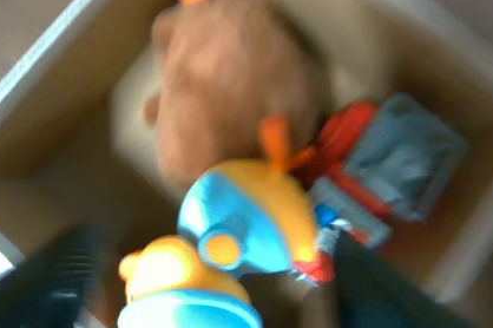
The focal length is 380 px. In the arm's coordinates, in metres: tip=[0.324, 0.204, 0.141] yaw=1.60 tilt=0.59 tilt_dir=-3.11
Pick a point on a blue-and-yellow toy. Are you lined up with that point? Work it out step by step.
Blue-and-yellow toy: pixel (247, 222)
Going straight down, the gripper lands at: (205, 234)
Gap right in the picture ≈ 0.015 m
Gap up in the picture ≈ 0.004 m
Picture right, in the arm's axes = (cos(yaw), sin(yaw)) = (cos(1.60), sin(1.60)) = (-0.029, 1.000)
Picture up, in the arm's axes = (-sin(yaw), cos(yaw)) = (-1.000, -0.029)
Move = gap right × picture right + gap up × picture up = 0.015 × (-0.029, 1.000) + 0.004 × (-1.000, -0.029) = (-0.004, 0.015) m
Target = tip + move = (0.324, 0.204) + (-0.004, 0.015) = (0.320, 0.219) m
Distance to move = √((-0.004)² + 0.015²) = 0.016 m
Lined up (within 0.02 m)? 0.016 < 0.02, so yes
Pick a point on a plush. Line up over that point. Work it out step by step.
Plush: pixel (236, 66)
Going straight down, the gripper lands at: (205, 234)
Gap right in the picture ≈ 0.013 m
Gap up in the picture ≈ 0.067 m
Picture right, in the arm's axes = (cos(yaw), sin(yaw)) = (cos(1.60), sin(1.60)) = (-0.029, 1.000)
Picture up, in the arm's axes = (-sin(yaw), cos(yaw)) = (-1.000, -0.029)
Move = gap right × picture right + gap up × picture up = 0.013 × (-0.029, 1.000) + 0.067 × (-1.000, -0.029) = (-0.067, 0.011) m
Target = tip + move = (0.324, 0.204) + (-0.067, 0.011) = (0.257, 0.215) m
Distance to move = √((-0.067)² + 0.011²) = 0.068 m
Lined up already (within 0.02 m)? 0.068 ≥ 0.02, so no
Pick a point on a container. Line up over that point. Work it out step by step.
Container: pixel (41, 166)
Going straight down, the gripper lands at: (205, 234)
Gap right in the picture ≈ -0.100 m
Gap up in the picture ≈ 0.024 m
Picture right, in the arm's axes = (cos(yaw), sin(yaw)) = (cos(1.60), sin(1.60)) = (-0.029, 1.000)
Picture up, in the arm's axes = (-sin(yaw), cos(yaw)) = (-1.000, -0.029)
Move = gap right × picture right + gap up × picture up = -0.100 × (-0.029, 1.000) + 0.024 × (-1.000, -0.029) = (-0.021, -0.101) m
Target = tip + move = (0.324, 0.204) + (-0.021, -0.101) = (0.303, 0.103) m
Distance to move = √((-0.021)² + (-0.101)²) = 0.103 m
Lined up already (within 0.02 m)? 0.103 ≥ 0.02, so no
